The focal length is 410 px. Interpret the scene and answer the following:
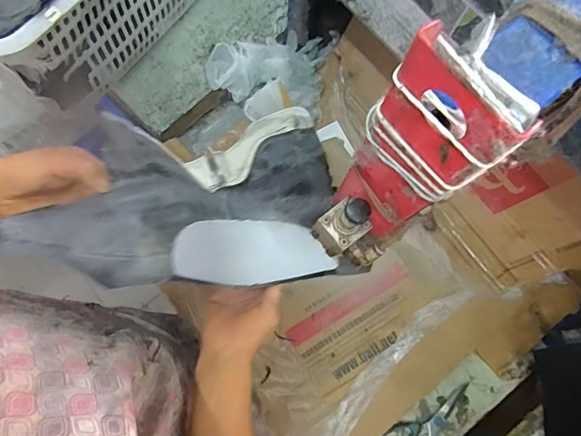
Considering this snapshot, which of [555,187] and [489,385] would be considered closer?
[555,187]

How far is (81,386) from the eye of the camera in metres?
0.245

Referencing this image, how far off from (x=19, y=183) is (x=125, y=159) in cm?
9.1

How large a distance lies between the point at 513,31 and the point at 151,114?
0.537 meters

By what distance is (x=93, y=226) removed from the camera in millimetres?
320

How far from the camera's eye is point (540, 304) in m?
0.659

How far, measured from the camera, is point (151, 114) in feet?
2.132

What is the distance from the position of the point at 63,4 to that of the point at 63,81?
0.151m

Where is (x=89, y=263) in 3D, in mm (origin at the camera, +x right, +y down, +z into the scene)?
(-153, 35, 302)

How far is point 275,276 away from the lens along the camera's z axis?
44.0 centimetres

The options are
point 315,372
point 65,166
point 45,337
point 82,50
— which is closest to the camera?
point 45,337

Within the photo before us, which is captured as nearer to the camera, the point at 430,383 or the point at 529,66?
the point at 529,66

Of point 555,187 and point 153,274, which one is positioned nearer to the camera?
point 153,274

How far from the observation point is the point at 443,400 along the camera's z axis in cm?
62.6

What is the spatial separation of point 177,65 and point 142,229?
43.2 cm

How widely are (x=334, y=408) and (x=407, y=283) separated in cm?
21.8

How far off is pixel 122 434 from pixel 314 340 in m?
0.428

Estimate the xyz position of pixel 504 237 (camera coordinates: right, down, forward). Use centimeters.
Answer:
(32.3, 3.0, 63.9)

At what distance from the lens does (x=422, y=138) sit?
206mm

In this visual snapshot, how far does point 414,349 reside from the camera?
25.26 inches

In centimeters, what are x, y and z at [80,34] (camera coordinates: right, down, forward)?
(-25.5, -22.2, 48.1)

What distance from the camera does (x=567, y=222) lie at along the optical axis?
557mm

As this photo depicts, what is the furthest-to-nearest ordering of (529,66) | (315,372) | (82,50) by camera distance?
(315,372)
(82,50)
(529,66)
